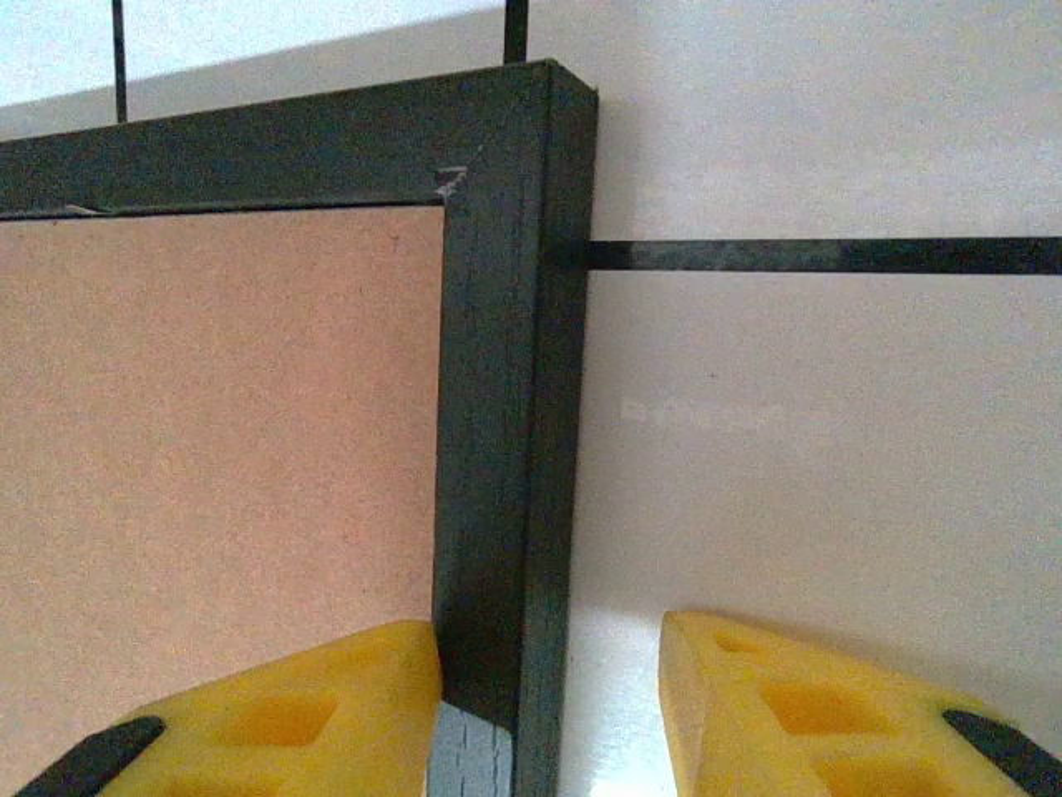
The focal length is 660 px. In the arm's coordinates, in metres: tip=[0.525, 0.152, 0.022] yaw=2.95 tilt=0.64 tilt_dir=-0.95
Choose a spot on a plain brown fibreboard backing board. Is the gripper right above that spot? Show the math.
Plain brown fibreboard backing board: at (219, 377)
Spot straight below the gripper: (544, 647)
Offset right in the picture ≈ -0.067 m
Offset up in the picture ≈ 0.039 m
Picture right, in the arm's axes = (cos(yaw), sin(yaw)) = (cos(2.95), sin(2.95)) = (-0.982, 0.190)
Picture up, in the arm's axes = (-sin(yaw), cos(yaw)) = (-0.190, -0.982)
Move = offset right · picture right + offset up · picture up = -0.067 · (-0.982, 0.190) + 0.039 · (-0.190, -0.982) = (0.058, -0.051) m
Target = tip + move = (0.525, 0.152) + (0.058, -0.051) = (0.583, 0.101) m
Length of the move = √(0.058² + (-0.051)²) = 0.077 m
Lined up (within 0.02 m)? 0.077 ≥ 0.02, so no
